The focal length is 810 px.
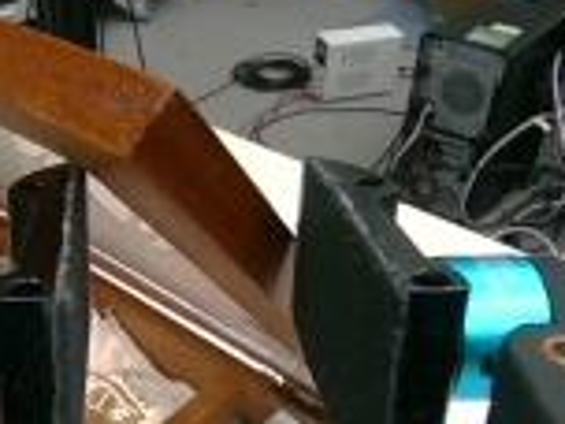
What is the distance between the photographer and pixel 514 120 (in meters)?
1.634

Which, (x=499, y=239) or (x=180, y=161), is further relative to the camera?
(x=499, y=239)

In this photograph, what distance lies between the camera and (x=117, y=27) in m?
2.343

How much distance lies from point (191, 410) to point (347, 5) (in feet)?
8.393

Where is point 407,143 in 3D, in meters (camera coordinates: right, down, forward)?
(0.229, -0.129, 1.632)

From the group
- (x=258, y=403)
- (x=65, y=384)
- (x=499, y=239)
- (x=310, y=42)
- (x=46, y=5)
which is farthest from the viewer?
(x=310, y=42)

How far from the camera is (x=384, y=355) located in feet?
0.291

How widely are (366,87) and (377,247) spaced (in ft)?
6.707

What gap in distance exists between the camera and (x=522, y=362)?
76 mm

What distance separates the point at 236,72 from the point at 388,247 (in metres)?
2.145

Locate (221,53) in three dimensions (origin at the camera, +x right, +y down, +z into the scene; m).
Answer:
(-0.179, -0.442, 2.318)

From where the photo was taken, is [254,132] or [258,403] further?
[254,132]

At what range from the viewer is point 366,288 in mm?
95

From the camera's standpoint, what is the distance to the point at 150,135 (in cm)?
9.3

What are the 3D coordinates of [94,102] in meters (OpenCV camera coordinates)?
(-0.022, -0.013, 0.095)

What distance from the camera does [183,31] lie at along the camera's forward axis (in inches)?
96.36

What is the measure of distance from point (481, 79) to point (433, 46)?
0.348 feet

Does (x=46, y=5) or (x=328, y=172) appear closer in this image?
(x=328, y=172)

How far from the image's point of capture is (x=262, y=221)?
12.0cm

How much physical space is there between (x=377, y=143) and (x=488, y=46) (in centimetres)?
46.4

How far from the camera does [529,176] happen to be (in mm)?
1704

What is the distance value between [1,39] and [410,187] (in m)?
1.601

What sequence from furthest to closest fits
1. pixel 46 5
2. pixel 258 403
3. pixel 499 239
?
pixel 499 239
pixel 46 5
pixel 258 403
